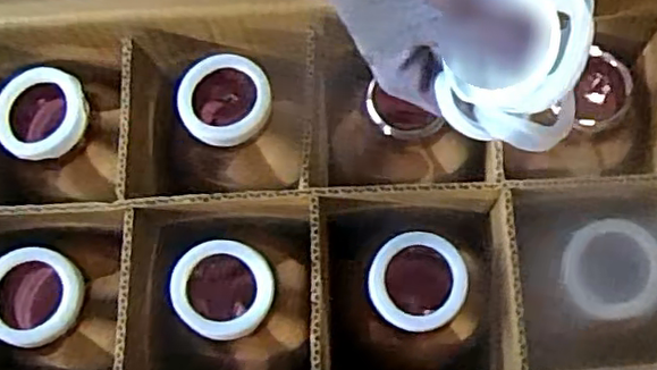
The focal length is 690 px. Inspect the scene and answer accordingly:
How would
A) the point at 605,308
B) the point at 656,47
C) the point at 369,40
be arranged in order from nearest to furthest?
the point at 369,40 < the point at 605,308 < the point at 656,47

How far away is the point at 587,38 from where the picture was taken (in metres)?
0.30

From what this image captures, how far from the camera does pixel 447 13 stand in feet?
1.06

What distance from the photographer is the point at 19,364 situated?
0.45 m

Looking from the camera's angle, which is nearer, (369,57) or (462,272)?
(369,57)

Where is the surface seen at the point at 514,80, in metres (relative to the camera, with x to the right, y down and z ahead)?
(0.086, -0.048, 0.320)

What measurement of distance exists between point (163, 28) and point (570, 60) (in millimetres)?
273

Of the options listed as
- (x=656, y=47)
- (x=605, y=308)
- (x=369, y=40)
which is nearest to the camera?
(x=369, y=40)

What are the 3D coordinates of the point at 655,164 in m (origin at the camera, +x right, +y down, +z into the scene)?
(0.220, -0.014, 0.454)

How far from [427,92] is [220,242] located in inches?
5.85

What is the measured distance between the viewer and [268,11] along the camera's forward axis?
1.515 feet

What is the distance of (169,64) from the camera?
19.10 inches

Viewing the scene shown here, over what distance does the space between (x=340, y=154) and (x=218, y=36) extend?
0.370 ft

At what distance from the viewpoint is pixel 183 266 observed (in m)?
0.41

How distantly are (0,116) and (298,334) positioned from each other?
0.23m

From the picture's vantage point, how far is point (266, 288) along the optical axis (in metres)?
0.41

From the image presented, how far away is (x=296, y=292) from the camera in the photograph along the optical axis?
0.46m

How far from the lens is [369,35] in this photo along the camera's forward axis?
34.6 cm

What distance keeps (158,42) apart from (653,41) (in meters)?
0.33

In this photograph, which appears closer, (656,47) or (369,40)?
(369,40)

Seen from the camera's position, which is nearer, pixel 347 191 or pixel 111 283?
pixel 347 191

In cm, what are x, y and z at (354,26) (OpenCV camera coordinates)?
(1.4, -7.7, 35.0)

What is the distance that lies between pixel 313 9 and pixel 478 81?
16.6 cm
